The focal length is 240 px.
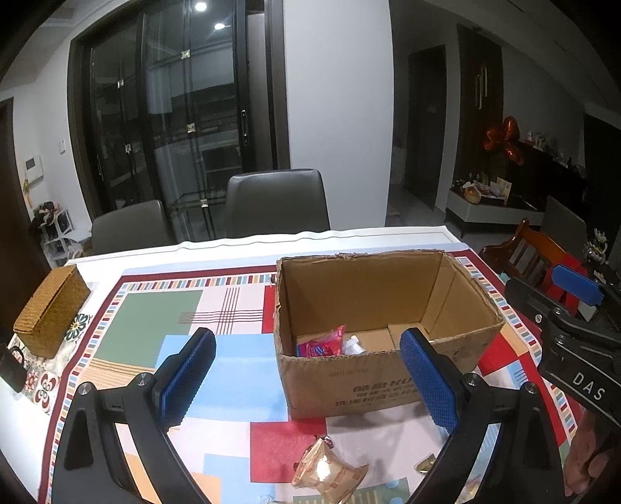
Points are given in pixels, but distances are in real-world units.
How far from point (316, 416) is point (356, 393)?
79 millimetres

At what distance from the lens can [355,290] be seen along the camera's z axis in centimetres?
32.1

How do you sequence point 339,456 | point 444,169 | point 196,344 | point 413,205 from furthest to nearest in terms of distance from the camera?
1. point 413,205
2. point 444,169
3. point 339,456
4. point 196,344

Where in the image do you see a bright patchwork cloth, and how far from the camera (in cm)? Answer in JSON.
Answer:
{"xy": [233, 361], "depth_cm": 33.4}

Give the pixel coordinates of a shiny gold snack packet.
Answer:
(330, 471)

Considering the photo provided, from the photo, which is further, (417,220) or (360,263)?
(417,220)

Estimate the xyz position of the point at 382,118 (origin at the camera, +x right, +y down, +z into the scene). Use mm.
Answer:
(417, -814, 1116)

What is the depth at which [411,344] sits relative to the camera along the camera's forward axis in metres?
0.099

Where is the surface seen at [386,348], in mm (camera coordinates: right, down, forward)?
(122, 131, 338)

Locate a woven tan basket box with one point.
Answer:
(51,310)

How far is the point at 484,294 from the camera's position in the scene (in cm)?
21.7

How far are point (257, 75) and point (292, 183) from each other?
797mm

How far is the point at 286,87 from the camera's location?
0.990 m

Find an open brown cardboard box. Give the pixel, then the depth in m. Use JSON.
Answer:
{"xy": [384, 372], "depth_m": 0.190}

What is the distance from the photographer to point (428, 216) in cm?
245.4

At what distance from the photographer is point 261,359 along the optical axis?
338 mm

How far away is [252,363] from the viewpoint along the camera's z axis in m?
0.332

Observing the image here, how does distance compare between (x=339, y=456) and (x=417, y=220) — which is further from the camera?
(x=417, y=220)

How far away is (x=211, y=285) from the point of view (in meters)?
0.488

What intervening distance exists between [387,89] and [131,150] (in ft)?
5.464

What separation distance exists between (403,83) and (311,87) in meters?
2.602
